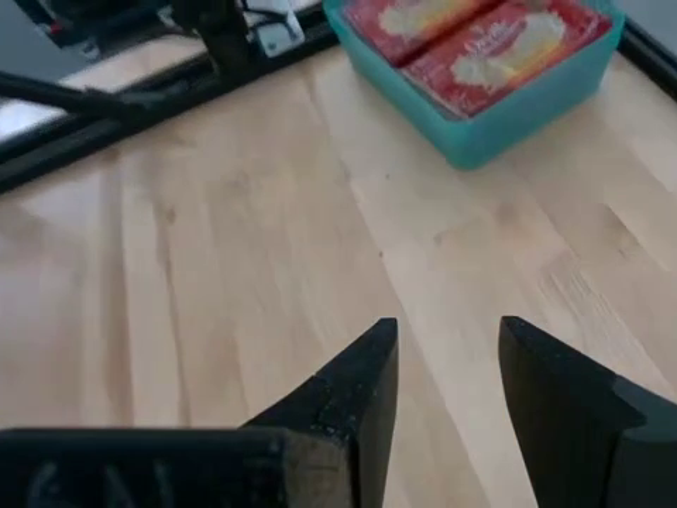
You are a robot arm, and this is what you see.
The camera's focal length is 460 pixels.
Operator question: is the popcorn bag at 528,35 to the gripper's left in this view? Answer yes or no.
No
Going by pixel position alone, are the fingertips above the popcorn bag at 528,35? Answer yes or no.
No
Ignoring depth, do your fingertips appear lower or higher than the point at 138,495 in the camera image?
Higher
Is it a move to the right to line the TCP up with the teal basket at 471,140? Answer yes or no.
Yes
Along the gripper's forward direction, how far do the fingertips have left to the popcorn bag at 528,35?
Roughly 35.6 cm
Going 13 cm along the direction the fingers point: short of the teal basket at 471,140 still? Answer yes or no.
Yes
